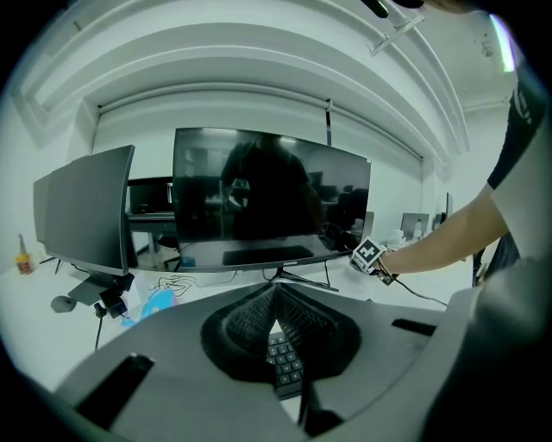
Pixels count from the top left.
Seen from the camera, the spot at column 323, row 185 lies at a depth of 15 in.
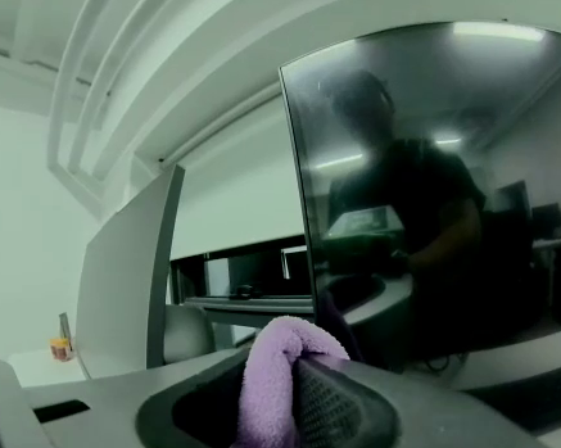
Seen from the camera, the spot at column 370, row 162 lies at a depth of 4 in.
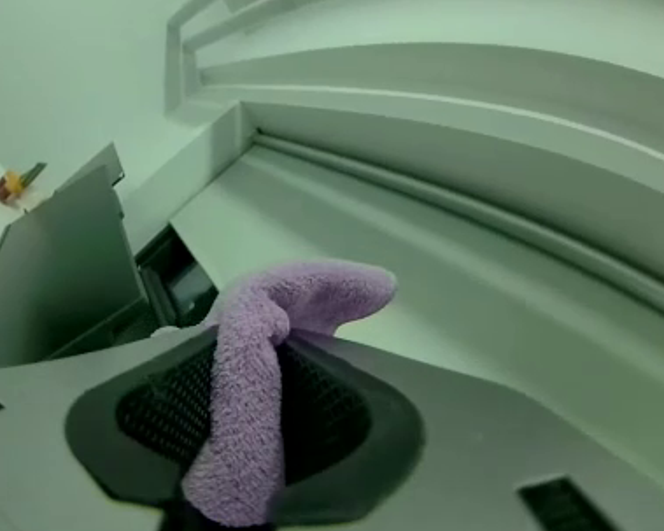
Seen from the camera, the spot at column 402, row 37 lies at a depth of 24 in.
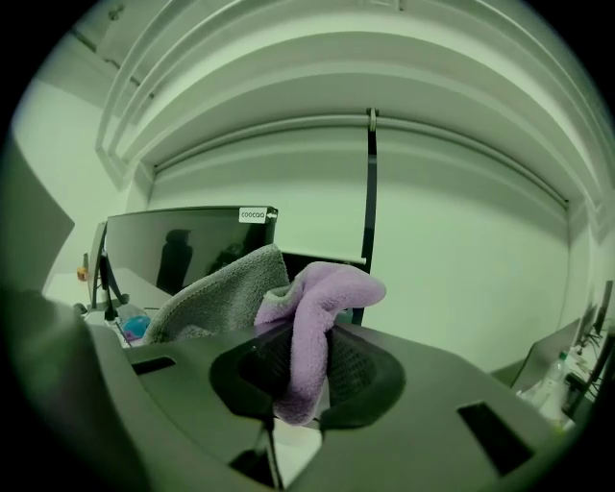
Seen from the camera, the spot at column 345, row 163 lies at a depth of 20 in.
